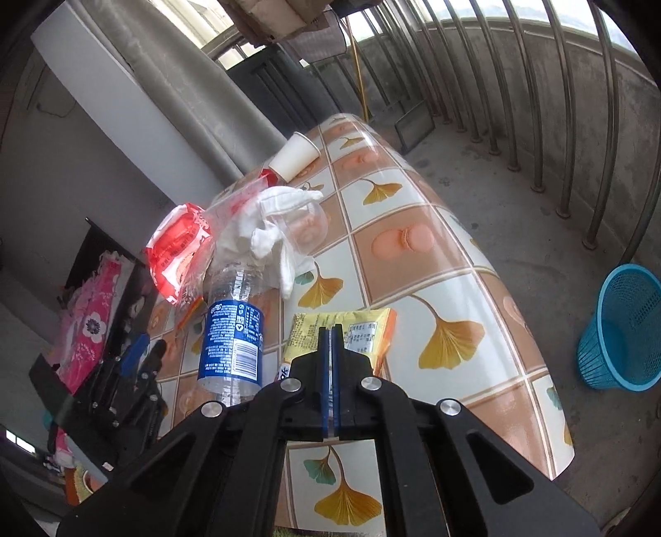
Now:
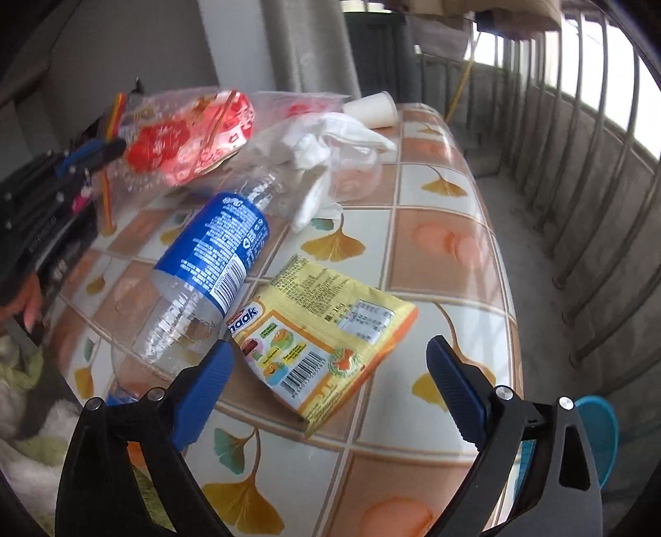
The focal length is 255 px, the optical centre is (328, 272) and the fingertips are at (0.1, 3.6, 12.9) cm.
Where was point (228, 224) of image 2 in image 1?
[220, 324]
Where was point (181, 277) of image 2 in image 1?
[213, 375]
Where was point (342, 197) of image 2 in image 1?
[308, 248]
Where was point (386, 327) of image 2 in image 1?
[374, 335]
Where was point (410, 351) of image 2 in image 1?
[404, 338]
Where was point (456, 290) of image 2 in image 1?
[421, 275]
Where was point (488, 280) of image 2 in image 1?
[451, 247]
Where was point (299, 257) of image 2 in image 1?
[297, 316]
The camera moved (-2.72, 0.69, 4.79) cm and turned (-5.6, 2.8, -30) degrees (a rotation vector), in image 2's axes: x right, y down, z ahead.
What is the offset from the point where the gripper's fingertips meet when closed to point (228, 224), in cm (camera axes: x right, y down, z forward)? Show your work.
Same point in image 1: (220, 324)
Lens distortion: too large to triangulate
Estimated depth ≈ 15.7 cm
Right of the camera ≈ -6.6 cm
Down from the camera ≈ -3.2 cm
From the fingertips = (right, down, depth) − fingertips = (-6.6, -3.2, 15.7) − (0.1, 3.6, 12.9) = (-6.7, -6.8, 2.8) cm
Between the fingers? no
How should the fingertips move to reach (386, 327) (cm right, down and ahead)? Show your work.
Same point in image 1: (374, 335)
Lens distortion: small
Without the rotation = (374, 335) rotated by (5.6, -2.8, 30) degrees = (331, 321)
Shift in x = 331 − 386 = -55 px
Pixels from centre = 331 − 328 = 3 px
Depth = (focal length × move right − pixels from centre × move ahead) / shift = (255 × (-2.72) − 3 × 4.79) / (-55) = (-693.6 − 14.37) / (-55) = -707.97 / (-55) = 12.9 cm
Right of the camera = (x − centre x) × depth / focal length = (386 − 328) × 12.9 / 255 = 2.9 cm
Down from the camera = (y − centre y) × depth / focal length = (327 − 272) × 12.9 / 255 = 2.8 cm
From the fingertips = (right, down, depth) − fingertips = (2.9, 2.8, 12.9) − (0.1, 3.6, 12.9) = (2.8, -0.8, 0.0) cm
Between the fingers? maybe
